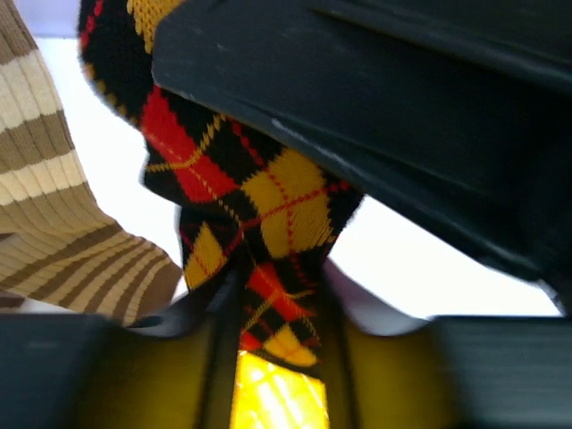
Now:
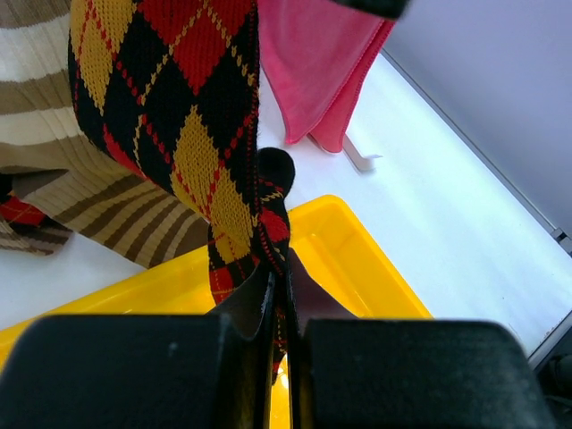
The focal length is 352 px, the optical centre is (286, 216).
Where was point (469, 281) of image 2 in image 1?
hidden
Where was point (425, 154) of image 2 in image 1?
hidden
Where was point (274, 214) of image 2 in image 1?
moved
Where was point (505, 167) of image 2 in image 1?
hidden
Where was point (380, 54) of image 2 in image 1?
hidden
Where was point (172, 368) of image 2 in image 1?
on the gripper
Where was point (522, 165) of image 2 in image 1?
hidden
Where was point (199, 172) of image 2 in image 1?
moved
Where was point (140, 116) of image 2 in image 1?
moved
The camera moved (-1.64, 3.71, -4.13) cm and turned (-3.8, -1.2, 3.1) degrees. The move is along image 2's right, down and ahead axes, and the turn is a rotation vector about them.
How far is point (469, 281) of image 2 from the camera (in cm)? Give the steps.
In image 1: hidden, so can't triangulate
Estimated depth ≈ 44.9 cm
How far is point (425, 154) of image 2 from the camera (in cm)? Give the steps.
In image 1: hidden, so can't triangulate
Estimated depth ≈ 57.2 cm
